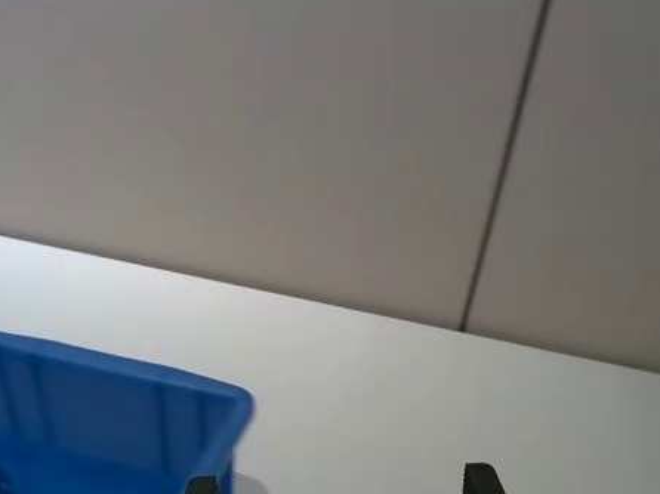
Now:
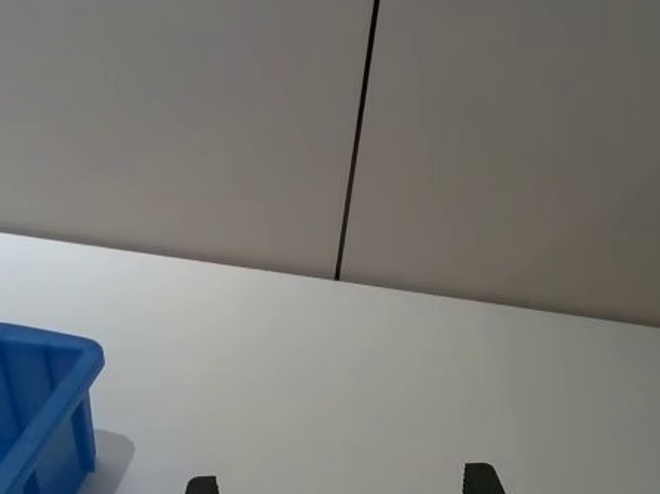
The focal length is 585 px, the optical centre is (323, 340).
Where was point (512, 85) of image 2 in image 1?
out of view
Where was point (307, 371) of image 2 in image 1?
[435, 428]
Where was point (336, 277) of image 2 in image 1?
[461, 328]
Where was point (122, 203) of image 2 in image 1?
[258, 245]
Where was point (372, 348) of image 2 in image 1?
[500, 408]
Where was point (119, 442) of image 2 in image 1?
[254, 487]
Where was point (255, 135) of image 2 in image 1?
[394, 187]
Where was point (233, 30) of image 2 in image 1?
[382, 87]
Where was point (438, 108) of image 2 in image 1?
[586, 167]
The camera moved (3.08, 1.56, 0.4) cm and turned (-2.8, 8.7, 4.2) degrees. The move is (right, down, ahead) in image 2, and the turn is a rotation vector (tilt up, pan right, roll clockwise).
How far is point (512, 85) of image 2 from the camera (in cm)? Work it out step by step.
Same point in image 1: out of view, so can't triangulate
Estimated depth ≈ 43.7 cm
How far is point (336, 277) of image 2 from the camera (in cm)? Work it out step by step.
Same point in image 1: (461, 328)
Lens distortion: small
Corrected for the turn = (461, 328) rotated by (2.8, -8.7, -4.2) degrees = (368, 293)
Parallax in x = 368 - 336 = 32 px
Pixels from centre = 368 - 323 = 45 px
Depth = (focal length * move right - pixels from centre * move ahead) / parallax = (585 * 3.08 - 45 * 0.4) / 32 = (1801.8 - 18) / 32 = 1783.8 / 32 = 55.7 cm
